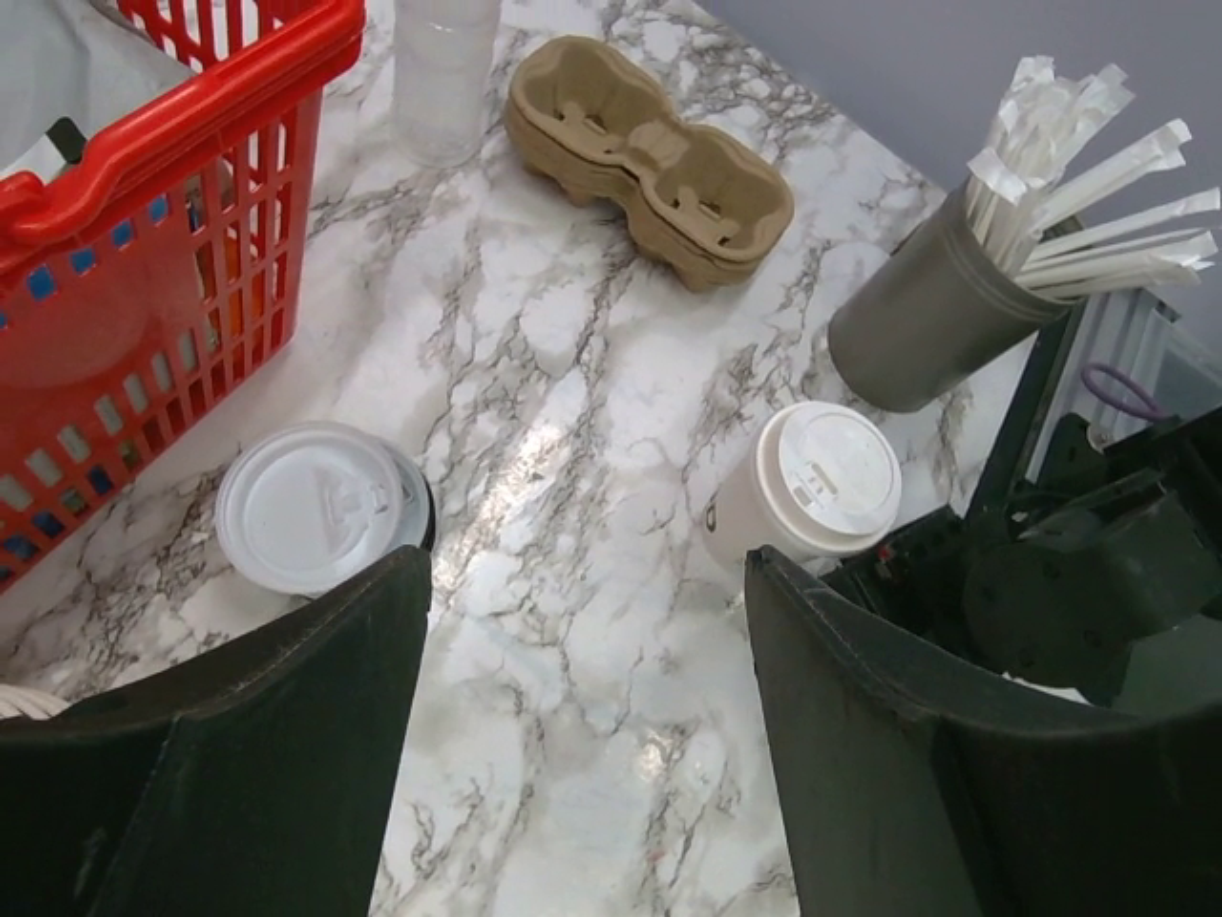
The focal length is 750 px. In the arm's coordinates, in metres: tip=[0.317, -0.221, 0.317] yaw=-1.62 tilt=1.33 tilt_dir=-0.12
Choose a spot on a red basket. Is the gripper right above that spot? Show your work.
Red basket: at (149, 266)
Going straight down, the gripper lands at: (449, 726)
Offset right in the image ≈ -0.140 m
Offset up in the image ≈ 0.141 m
Image right, in the arm's axes = (cos(yaw), sin(yaw)) = (cos(-1.62), sin(-1.62)) = (-0.049, -0.999)
Image up, in the arm's axes = (-sin(yaw), cos(yaw)) = (0.999, -0.049)
Move = offset right * image right + offset up * image up = -0.140 * (-0.049, -0.999) + 0.141 * (0.999, -0.049) = (0.148, 0.133) m
Goal = tip + move = (0.317, -0.221) + (0.148, 0.133) = (0.465, -0.088) m
Length of the move = sqrt(0.148^2 + 0.133^2) = 0.199 m
Lined up (within 0.02 m)? 0.199 >= 0.02, so no
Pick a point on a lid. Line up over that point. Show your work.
Lid: at (312, 501)
Going straight down, the gripper lands at: (449, 726)
Offset right in the image ≈ -0.085 m
Offset up in the image ≈ 0.106 m
Image right, in the arm's axes = (cos(yaw), sin(yaw)) = (cos(-1.62), sin(-1.62)) = (-0.049, -0.999)
Image up, in the arm's axes = (-sin(yaw), cos(yaw)) = (0.999, -0.049)
Move = offset right * image right + offset up * image up = -0.085 * (-0.049, -0.999) + 0.106 * (0.999, -0.049) = (0.110, 0.080) m
Goal = tip + move = (0.317, -0.221) + (0.110, 0.080) = (0.427, -0.141) m
Length of the move = sqrt(0.110^2 + 0.080^2) = 0.136 m
Lined up to begin with (within 0.02 m)? 0.136 >= 0.02, so no
